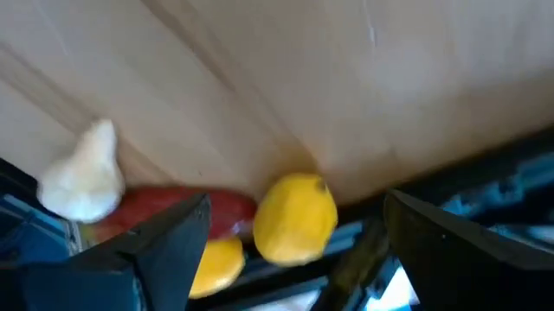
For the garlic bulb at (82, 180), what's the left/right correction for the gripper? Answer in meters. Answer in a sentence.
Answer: The side-to-side move that centers the gripper on the garlic bulb at (82, 180) is 0.126 meters left.
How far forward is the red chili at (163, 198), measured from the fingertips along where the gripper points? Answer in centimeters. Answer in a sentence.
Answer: The forward distance from the fingertips along the gripper's axis to the red chili at (163, 198) is 7.7 centimeters.
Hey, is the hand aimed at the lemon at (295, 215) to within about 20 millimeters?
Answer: No.
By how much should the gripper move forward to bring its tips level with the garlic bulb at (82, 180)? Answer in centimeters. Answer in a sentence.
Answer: The fingertips would draw even with the garlic bulb at (82, 180) after a forward move of 5.3 centimeters.
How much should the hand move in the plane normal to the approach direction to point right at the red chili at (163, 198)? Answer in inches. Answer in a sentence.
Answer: In the gripper's frame, pointing the fingers straight at the red chili at (163, 198) calls for a shift of 3.6 inches left and 1.6 inches down.
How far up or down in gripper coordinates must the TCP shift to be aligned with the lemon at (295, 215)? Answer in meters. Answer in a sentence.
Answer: The up/down move of the end effector in its own frame that lines it up with the lemon at (295, 215) is 0.035 meters down.
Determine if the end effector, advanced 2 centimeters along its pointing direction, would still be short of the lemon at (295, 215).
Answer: Yes.
